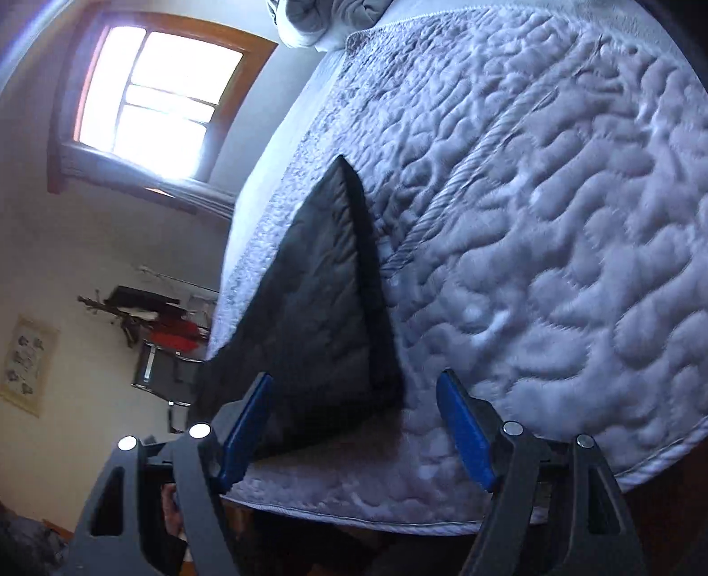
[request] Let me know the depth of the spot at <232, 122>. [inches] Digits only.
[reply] 70.9
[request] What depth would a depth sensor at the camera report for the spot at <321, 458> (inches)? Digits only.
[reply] 6.4
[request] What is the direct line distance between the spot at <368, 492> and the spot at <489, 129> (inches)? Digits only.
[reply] 8.1
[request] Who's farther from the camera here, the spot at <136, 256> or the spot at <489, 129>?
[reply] spot at <136, 256>
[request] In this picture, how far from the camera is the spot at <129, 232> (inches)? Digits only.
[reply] 86.3
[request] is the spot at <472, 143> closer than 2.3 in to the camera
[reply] no
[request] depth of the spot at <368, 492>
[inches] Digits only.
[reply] 4.7
